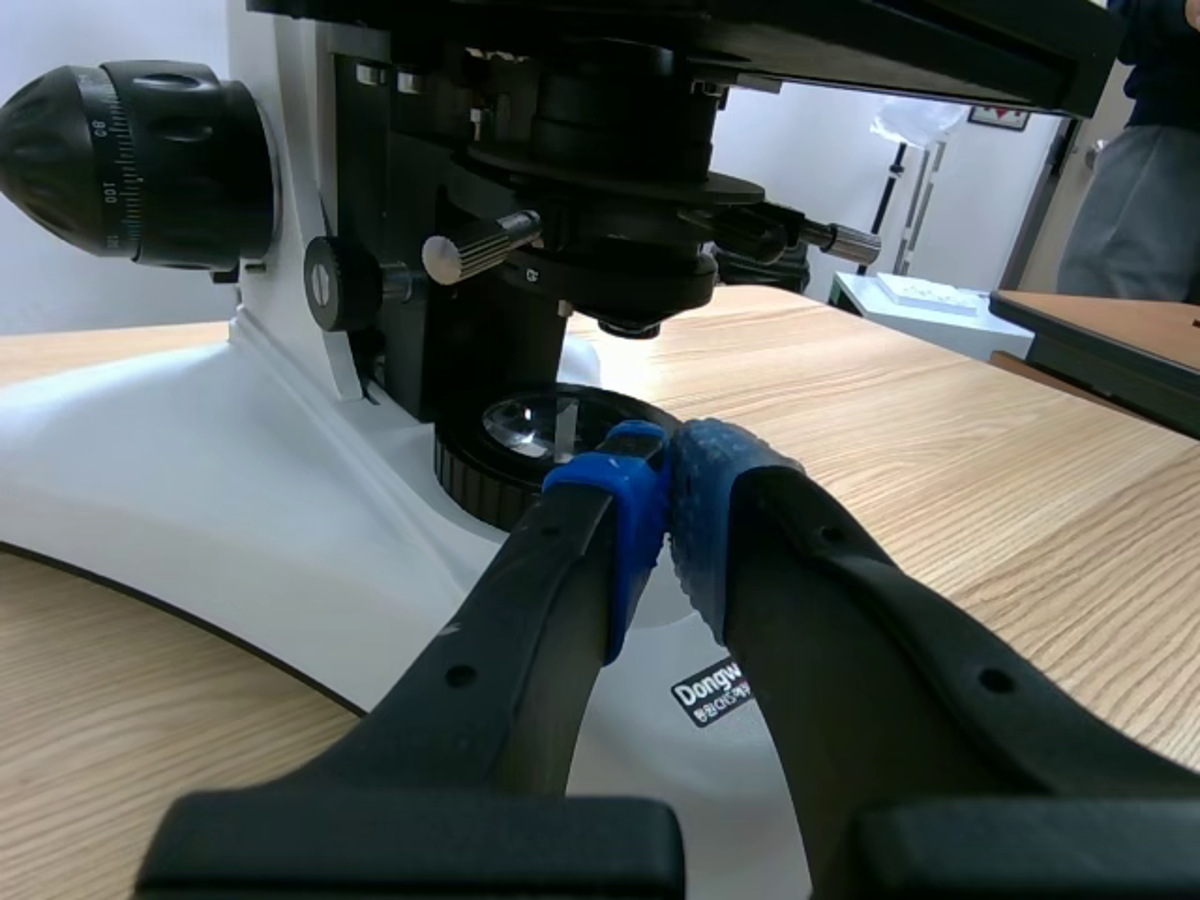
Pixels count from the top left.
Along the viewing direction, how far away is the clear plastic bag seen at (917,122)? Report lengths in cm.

190.2

